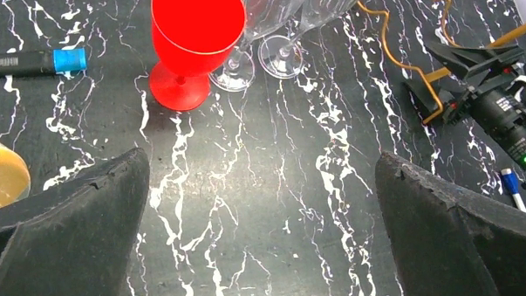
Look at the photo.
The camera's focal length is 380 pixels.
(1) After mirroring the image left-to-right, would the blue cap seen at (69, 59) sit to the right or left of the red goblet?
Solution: right
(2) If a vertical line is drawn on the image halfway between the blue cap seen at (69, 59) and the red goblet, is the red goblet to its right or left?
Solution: right
